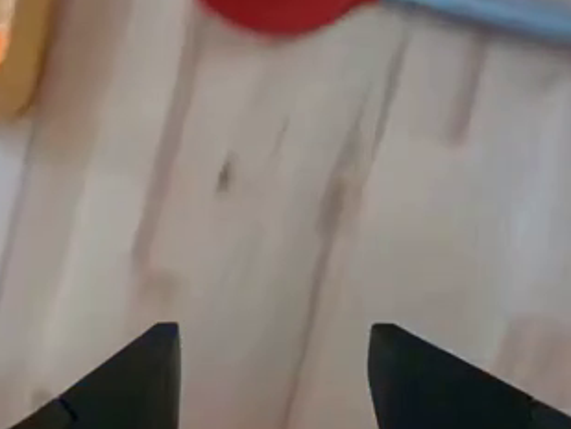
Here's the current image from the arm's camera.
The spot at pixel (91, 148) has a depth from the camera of 0.385 m.
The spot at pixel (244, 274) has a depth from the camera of 0.355 m.
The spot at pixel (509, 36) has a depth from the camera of 0.337 m.
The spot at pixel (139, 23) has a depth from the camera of 0.386 m.
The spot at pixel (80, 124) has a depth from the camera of 0.388 m.
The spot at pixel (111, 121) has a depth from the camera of 0.384 m.
